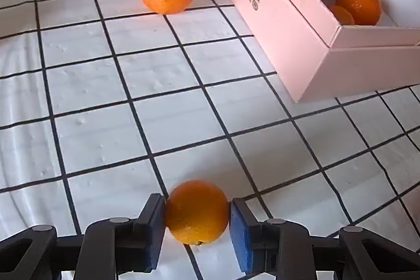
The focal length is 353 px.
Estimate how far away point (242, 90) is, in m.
0.23
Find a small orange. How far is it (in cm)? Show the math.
Position in the image: (197, 211)
Edges: (197, 179), (197, 245)
Size in the image = 245 - 179 = 66 px
Actual size ≈ 2.8 cm
Distance = focal length × actual size / size in the image = 353 × 2.8 / 66 = 15.0 cm
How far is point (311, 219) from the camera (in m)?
0.18
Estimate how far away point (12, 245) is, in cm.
7.8
